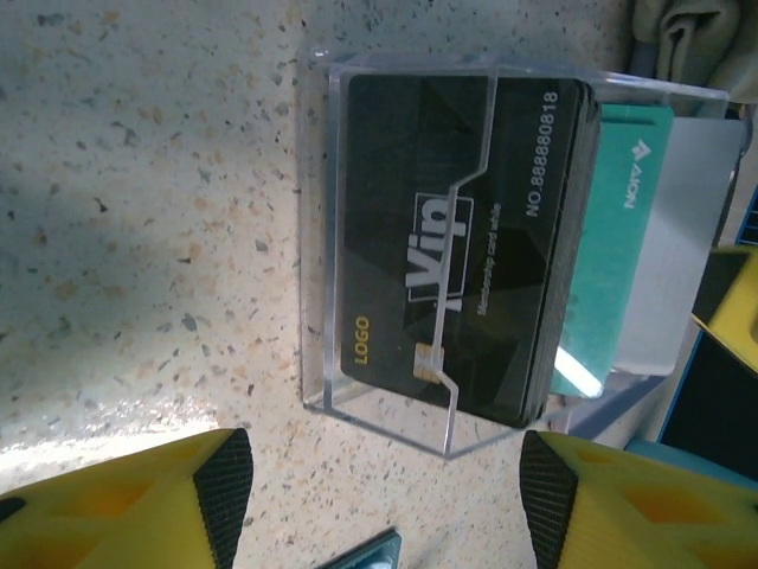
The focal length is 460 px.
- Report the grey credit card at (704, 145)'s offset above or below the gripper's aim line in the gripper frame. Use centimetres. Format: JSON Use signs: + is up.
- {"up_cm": 4.7}
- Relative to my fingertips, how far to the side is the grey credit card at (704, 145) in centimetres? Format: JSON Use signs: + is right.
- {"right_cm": 9.9}
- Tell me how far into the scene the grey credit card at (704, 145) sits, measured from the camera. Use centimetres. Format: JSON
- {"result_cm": 14.2}
